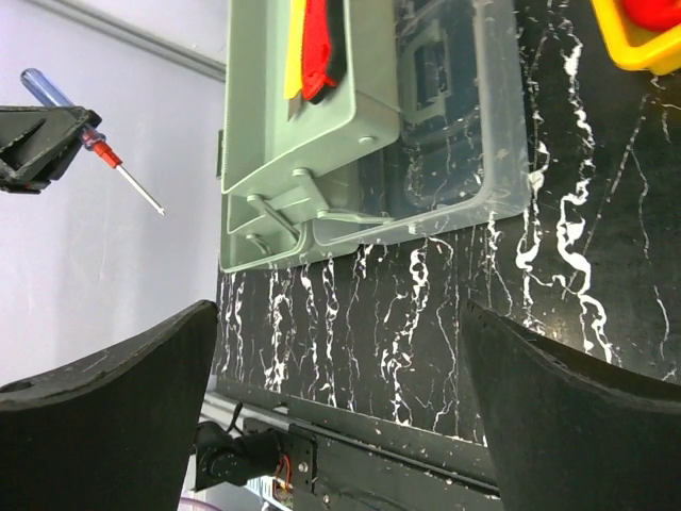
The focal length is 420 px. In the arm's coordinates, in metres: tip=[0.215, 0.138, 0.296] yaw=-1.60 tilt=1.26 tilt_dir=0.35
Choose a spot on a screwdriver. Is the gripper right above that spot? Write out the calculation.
Screwdriver: pixel (34, 80)
Going straight down, the gripper lands at: (615, 331)
Gap right in the image ~ -0.319 m
Gap up in the image ~ 0.231 m
Image right, in the arm's axes = (cos(yaw), sin(yaw)) = (cos(-1.60), sin(-1.60)) = (-0.029, -1.000)
Image up, in the arm's axes = (-sin(yaw), cos(yaw)) = (1.000, -0.029)
Move = gap right * image right + gap up * image up = -0.319 * (-0.029, -1.000) + 0.231 * (1.000, -0.029) = (0.240, 0.312) m
Target = tip + move = (0.215, 0.138) + (0.240, 0.312) = (0.455, 0.450) m
Length of the move = sqrt(0.240**2 + 0.312**2) = 0.394 m
Lined up (within 0.02 m)? 0.394 >= 0.02, so no
